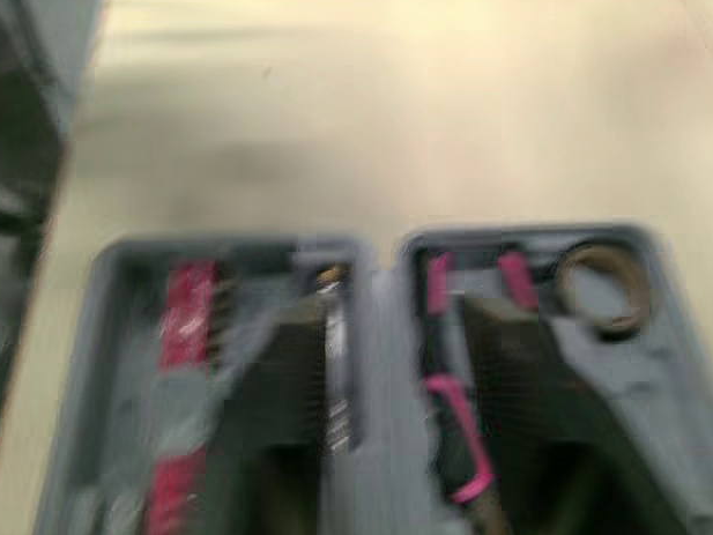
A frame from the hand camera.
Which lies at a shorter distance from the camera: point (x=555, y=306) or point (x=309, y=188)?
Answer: The closer one is point (x=555, y=306).
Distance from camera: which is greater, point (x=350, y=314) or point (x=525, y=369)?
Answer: It would be point (x=350, y=314).
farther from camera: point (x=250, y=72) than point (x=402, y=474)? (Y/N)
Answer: Y.
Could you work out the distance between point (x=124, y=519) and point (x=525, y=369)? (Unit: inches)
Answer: Best guess: 6 in.
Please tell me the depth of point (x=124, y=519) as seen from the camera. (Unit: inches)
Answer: Looks like 6 in.
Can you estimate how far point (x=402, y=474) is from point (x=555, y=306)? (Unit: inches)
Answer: Best guess: 4 in.
